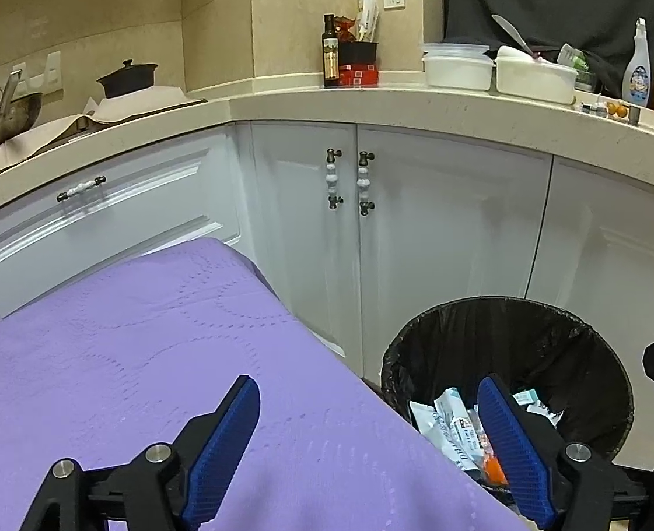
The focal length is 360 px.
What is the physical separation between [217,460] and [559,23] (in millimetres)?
1136

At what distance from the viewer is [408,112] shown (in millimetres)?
492

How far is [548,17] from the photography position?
2.233 ft

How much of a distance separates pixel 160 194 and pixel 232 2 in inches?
25.08

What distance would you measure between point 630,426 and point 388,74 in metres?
1.185

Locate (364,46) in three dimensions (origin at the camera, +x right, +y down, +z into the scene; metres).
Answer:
(0.100, -0.709, 1.007)

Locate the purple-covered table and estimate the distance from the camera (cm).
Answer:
(107, 379), 25.0 cm

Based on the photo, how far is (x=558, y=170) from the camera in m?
0.387

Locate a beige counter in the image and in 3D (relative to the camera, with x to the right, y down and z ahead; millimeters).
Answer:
[544, 117], at (254, -185, 349)

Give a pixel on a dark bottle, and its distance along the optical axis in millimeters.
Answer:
(331, 53), 940 millimeters

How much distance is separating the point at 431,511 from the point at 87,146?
31.95 inches

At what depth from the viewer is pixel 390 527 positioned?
145 mm

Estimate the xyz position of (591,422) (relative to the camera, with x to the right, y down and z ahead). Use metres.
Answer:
(0.298, 0.178, 0.300)

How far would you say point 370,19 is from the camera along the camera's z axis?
0.983 meters

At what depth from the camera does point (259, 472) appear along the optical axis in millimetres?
180

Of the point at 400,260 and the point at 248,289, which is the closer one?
the point at 248,289

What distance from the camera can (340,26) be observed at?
92.9cm

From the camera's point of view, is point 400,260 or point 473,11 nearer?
point 400,260

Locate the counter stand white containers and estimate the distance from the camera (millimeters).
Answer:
(460, 72), 713 millimeters

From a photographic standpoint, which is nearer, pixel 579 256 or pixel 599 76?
pixel 579 256

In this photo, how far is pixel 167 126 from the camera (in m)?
0.720
